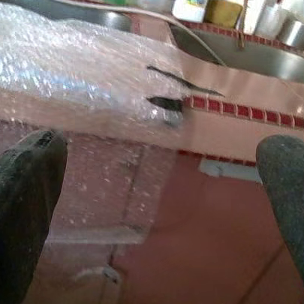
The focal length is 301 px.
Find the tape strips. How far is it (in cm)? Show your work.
Location: (167, 104)
Edge pixels: (148, 100), (182, 106)
Apparent size = sqrt((182 - 148)^2 + (106 - 100)^2) = 35 px
Actual size: about 4.2 cm
Depth = focal length * actual size / apparent size = 301 * 4.2 / 35 = 36.1 cm
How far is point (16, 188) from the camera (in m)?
0.067
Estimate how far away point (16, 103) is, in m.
0.343
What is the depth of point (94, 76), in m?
0.343
